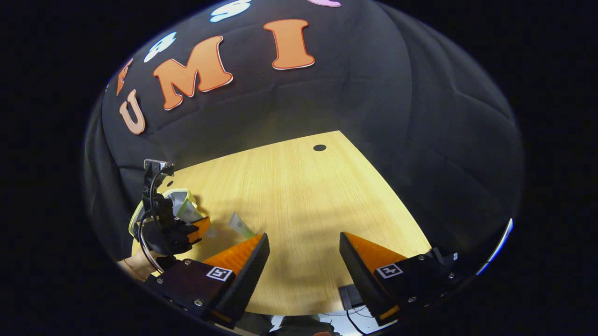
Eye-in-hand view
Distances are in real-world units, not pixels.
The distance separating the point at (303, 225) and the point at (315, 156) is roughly 31.6 cm.
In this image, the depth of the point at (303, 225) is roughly 34.5 cm.
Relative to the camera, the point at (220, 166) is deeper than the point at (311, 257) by 36.8 cm.
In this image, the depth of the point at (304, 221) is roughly 35.5 cm.
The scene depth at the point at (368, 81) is 47.5 cm.
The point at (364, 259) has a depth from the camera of 9.0 cm.
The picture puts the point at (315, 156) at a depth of 56.7 cm.
